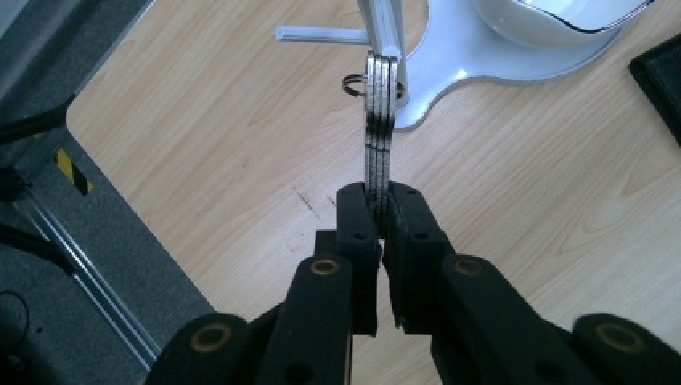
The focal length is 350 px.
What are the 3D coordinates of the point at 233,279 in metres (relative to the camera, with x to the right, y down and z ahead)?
(-0.110, 0.089, 0.357)

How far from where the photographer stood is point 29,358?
117.8 centimetres

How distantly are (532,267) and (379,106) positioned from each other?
0.274 meters

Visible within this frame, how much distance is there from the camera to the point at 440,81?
0.307 m

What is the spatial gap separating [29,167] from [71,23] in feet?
1.662

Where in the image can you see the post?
(384,24)

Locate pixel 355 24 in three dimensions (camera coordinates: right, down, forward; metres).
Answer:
(0.014, -0.162, 0.335)

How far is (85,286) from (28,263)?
24.7cm

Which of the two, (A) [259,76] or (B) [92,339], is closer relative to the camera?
(A) [259,76]

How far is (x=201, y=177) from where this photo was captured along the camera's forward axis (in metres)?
0.367

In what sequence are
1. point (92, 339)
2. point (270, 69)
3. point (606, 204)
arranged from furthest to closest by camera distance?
point (92, 339) > point (270, 69) > point (606, 204)

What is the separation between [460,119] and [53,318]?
57.06 inches

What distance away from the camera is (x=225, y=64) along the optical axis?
0.364 meters

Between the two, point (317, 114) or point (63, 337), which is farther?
point (63, 337)

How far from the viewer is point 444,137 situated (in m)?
0.317

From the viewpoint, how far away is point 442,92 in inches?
12.17

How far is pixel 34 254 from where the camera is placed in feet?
3.520

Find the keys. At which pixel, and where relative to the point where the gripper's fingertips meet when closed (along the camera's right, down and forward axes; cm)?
(379,121), offset (0.1, -2.6, -2.1)

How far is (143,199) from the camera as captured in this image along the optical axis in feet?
1.251
